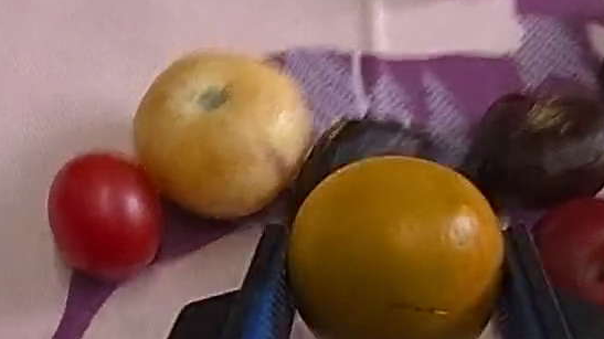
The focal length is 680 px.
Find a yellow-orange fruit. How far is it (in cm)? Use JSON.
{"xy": [395, 261], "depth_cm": 10.1}
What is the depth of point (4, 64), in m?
0.184
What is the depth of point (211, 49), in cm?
20.0
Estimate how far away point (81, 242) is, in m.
0.139
